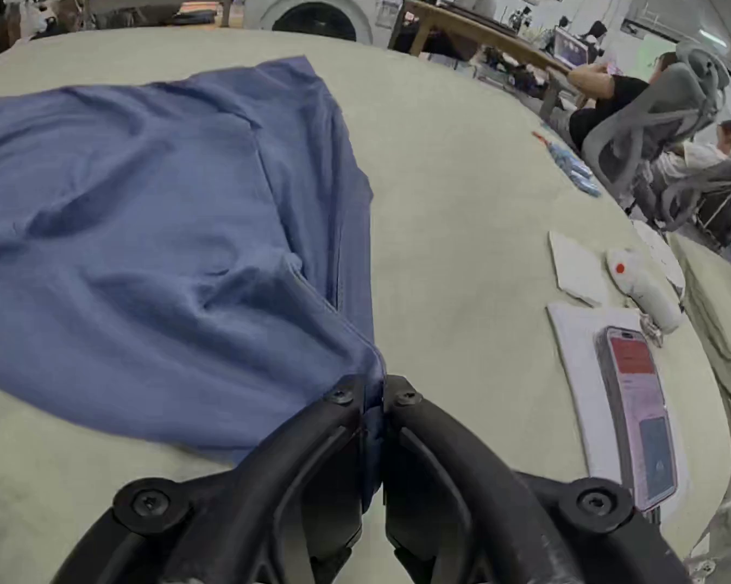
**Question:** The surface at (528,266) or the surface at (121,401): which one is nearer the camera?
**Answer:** surface at (121,401)

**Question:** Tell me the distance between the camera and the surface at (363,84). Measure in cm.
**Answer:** 43.9

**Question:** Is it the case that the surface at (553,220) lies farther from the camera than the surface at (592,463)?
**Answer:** Yes.

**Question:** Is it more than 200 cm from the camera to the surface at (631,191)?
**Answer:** No.

